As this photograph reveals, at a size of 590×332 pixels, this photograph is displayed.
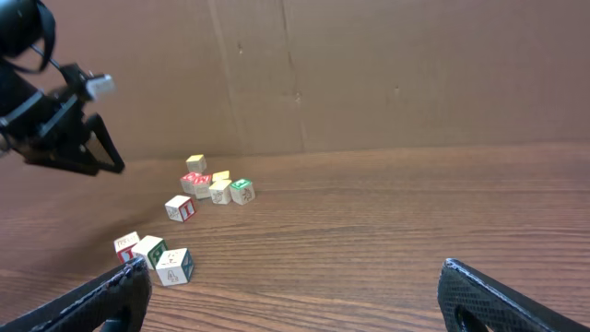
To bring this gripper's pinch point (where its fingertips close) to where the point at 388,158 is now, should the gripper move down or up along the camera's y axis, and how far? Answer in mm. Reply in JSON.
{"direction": "up", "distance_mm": 48}

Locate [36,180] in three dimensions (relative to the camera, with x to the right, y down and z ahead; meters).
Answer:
(-0.661, 0.040, 0.765)

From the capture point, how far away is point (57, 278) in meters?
0.401

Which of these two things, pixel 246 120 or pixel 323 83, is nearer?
pixel 323 83

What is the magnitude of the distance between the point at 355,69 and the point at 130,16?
0.481 meters

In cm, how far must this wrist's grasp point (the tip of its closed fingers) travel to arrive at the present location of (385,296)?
24.3

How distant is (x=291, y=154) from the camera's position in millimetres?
656

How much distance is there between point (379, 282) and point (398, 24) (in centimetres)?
41.9

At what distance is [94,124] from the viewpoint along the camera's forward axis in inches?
14.01

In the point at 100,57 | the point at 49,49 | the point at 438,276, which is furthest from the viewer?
the point at 100,57

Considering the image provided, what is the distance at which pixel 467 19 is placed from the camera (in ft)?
1.565

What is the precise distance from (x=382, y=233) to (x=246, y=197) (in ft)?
0.745

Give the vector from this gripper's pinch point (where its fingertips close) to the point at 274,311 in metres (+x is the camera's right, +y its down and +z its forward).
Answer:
(-0.018, 0.114, 0.208)

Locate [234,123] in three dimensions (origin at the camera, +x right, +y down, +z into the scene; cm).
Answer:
(-12.9, -9.3, 66.8)

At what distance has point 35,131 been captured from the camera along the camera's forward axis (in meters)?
0.316

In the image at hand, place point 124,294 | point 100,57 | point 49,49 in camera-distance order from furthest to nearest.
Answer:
point 100,57
point 49,49
point 124,294

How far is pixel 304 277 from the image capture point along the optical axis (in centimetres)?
33.8

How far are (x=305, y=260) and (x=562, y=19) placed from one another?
52.2cm

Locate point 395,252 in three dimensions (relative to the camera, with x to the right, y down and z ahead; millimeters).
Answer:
(121, 102, 349)

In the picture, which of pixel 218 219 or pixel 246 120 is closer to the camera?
pixel 218 219

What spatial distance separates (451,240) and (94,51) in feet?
2.654

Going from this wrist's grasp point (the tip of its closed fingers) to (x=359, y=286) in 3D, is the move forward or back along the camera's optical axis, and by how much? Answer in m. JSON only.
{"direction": "forward", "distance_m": 0.219}

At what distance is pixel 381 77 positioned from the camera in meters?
0.550

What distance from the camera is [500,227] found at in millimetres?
358

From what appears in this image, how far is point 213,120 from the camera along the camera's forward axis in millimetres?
680

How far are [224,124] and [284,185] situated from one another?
0.778 ft

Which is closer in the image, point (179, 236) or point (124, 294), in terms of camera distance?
point (124, 294)
